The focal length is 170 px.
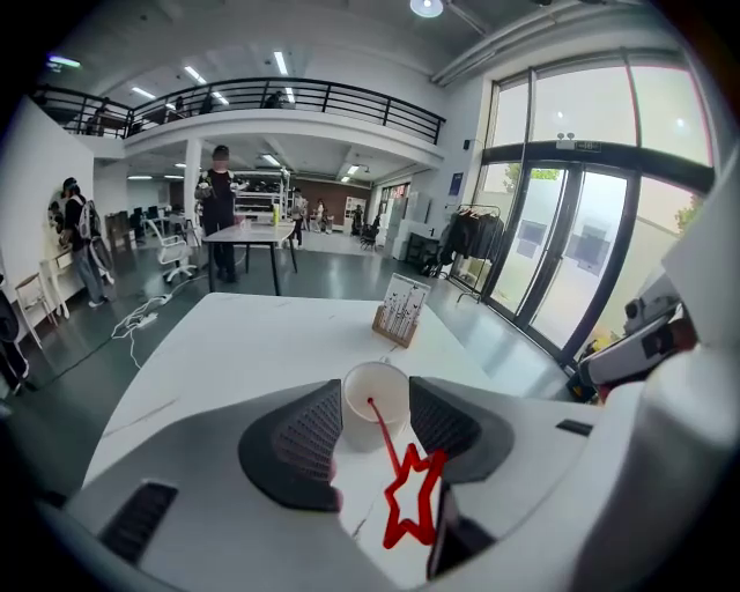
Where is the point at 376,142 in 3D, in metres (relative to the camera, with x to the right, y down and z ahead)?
(0.073, -2.967, 2.784)

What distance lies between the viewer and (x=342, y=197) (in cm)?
473.2

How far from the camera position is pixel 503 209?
7.657ft

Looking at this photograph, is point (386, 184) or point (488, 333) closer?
point (488, 333)

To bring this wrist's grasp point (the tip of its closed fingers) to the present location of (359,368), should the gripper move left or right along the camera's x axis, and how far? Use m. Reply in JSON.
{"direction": "left", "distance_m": 0.025}

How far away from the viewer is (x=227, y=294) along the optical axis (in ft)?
1.411

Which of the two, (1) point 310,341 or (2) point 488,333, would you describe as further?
(2) point 488,333

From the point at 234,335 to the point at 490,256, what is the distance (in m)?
3.065

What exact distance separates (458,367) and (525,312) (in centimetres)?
261.1

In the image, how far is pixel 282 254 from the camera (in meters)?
3.189

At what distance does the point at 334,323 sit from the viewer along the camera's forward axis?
0.423 m

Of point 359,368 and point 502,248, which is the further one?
point 502,248

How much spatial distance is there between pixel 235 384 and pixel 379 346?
287mm

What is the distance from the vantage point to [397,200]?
13.759 feet

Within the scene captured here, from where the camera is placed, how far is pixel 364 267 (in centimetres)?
332.0

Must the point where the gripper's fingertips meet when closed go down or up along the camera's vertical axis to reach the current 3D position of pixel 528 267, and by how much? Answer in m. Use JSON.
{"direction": "up", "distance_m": 0.437}

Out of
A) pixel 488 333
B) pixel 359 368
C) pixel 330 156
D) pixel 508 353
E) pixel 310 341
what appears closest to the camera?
pixel 359 368

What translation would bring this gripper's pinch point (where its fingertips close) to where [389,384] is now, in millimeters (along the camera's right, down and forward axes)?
(13, 62, 99)

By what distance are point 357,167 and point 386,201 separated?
4.170ft

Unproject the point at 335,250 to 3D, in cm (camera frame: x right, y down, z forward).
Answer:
(-89.6, -108.2, 414.9)

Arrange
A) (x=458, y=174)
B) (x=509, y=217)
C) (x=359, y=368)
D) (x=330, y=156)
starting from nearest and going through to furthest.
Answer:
(x=359, y=368) < (x=509, y=217) < (x=458, y=174) < (x=330, y=156)

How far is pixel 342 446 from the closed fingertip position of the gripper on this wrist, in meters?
0.172

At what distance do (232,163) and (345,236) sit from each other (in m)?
4.455

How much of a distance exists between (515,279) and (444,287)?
47.00 inches

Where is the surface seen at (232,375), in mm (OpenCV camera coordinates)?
(-237, 137, 235)

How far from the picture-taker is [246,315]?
0.377 metres

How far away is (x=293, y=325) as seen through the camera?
384mm
